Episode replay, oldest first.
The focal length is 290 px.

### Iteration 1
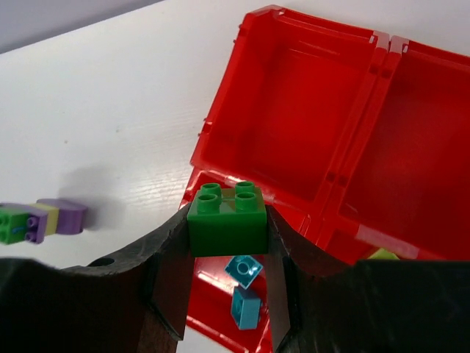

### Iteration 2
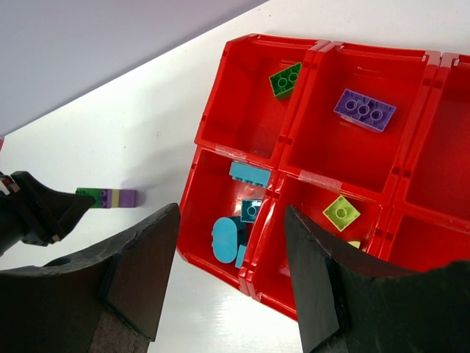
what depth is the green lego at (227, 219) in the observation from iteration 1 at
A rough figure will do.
12 cm.
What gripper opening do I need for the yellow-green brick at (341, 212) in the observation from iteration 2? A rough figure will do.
About 3 cm across.
